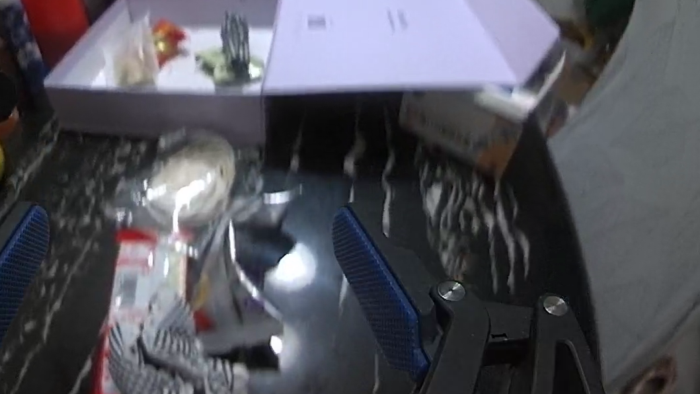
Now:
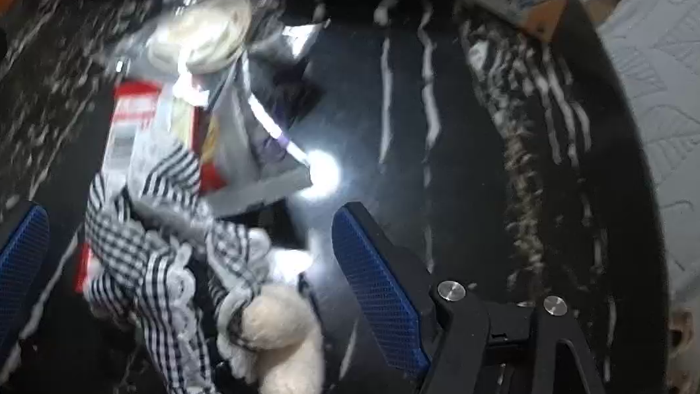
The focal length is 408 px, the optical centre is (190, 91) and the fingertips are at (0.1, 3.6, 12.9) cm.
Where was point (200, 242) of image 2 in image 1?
[199, 383]
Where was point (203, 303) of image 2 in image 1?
out of view
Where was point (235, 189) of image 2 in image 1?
[222, 332]
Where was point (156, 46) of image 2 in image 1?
[153, 200]
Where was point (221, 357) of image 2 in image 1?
out of view
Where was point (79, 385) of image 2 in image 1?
out of view
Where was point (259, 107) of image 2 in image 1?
[242, 272]
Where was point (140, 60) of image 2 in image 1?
[140, 212]
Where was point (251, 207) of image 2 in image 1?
[234, 347]
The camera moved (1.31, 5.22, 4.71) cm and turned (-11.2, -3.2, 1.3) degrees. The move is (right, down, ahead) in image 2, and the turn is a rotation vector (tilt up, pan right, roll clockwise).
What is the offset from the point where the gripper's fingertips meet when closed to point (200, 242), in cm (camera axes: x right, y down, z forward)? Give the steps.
Same point in image 1: (199, 383)
Lens distortion: too large to triangulate
Estimated depth: about 13.0 cm
Right of the camera: about 0.3 cm
Down from the camera: about 5.0 cm
From the fingertips = (right, down, depth) - fingertips = (0.3, 5.0, 13.0) - (0.1, 3.6, 12.9) = (0.2, 1.4, 0.1) cm
Would the fingertips close on that exact spot? maybe
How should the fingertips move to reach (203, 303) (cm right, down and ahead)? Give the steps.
Same point in image 1: out of view, so can't triangulate
Estimated depth: about 11.9 cm
Right of the camera: about 0.4 cm
Down from the camera: about 6.8 cm
From the fingertips = (right, down, depth) - fingertips = (0.4, 6.8, 11.9) - (0.1, 3.6, 12.9) = (0.3, 3.2, -1.0) cm
Would the fingertips close on that exact spot? no
